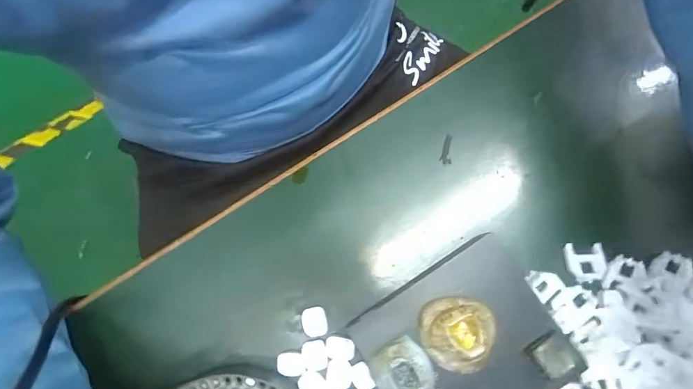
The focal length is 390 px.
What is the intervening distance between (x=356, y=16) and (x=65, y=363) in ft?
1.149

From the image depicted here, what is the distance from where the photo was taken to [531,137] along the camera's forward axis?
0.367m

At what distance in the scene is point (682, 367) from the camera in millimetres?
222

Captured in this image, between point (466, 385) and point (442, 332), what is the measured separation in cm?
3.6

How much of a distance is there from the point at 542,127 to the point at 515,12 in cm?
112.1

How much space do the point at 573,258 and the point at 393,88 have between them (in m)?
0.296

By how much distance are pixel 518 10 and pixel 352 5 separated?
1.127 meters

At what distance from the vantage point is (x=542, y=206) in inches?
14.13

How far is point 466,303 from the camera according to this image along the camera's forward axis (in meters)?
0.220

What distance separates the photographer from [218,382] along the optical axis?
229 millimetres

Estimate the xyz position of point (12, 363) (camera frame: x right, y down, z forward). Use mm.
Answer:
(-161, 82, 188)

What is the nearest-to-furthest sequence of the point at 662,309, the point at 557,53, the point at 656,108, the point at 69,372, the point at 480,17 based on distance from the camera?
1. the point at 69,372
2. the point at 662,309
3. the point at 656,108
4. the point at 557,53
5. the point at 480,17

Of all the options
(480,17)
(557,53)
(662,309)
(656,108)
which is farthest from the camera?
(480,17)

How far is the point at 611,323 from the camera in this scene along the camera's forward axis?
0.776ft

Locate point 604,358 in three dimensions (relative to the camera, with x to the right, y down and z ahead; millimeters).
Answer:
(150, 96, 228)

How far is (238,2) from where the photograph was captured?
278 millimetres

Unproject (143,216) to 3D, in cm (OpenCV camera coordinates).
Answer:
(-24.7, 2.7, 47.7)

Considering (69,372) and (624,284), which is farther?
(624,284)

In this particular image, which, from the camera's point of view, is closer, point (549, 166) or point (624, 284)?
point (624, 284)

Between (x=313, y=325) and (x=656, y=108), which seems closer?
(x=313, y=325)

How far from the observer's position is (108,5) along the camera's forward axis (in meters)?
0.237

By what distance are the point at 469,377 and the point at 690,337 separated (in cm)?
14.0

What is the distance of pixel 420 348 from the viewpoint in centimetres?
21.9
